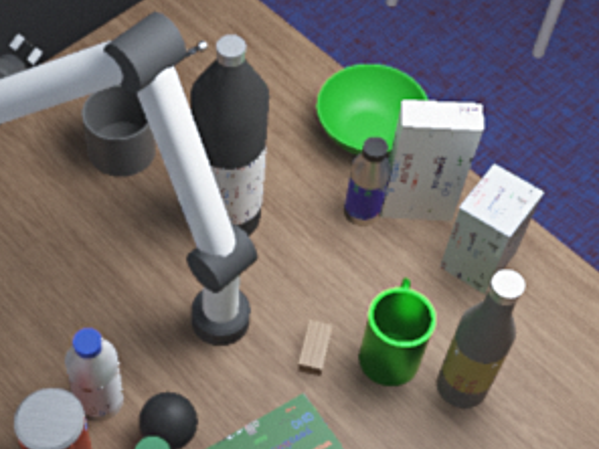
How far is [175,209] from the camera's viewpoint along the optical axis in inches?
56.24

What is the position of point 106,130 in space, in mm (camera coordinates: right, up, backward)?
(-258, 127, -1487)

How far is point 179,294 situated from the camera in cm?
135.9

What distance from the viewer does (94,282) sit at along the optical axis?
1.360 metres

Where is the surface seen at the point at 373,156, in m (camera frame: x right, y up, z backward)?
(0.085, 0.079, -1.327)

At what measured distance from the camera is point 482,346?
3.884 ft

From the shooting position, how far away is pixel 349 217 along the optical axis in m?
1.430

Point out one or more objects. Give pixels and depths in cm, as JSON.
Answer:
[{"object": "block", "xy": [314, 348], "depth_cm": 130.9}, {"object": "box", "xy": [430, 158], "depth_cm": 134.0}, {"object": "ball", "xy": [168, 419], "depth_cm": 119.6}]

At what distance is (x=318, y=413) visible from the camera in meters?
1.249

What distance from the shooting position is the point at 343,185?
146.8cm

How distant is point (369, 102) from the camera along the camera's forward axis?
153.7 cm
